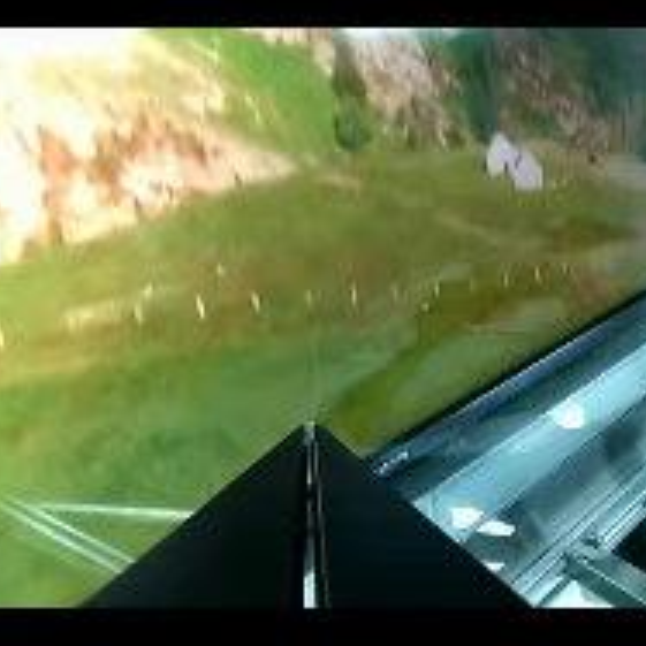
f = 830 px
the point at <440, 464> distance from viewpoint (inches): 19
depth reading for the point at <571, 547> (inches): 22
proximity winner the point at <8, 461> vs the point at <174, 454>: point at <8, 461>
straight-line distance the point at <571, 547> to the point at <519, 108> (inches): 11
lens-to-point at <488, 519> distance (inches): 20
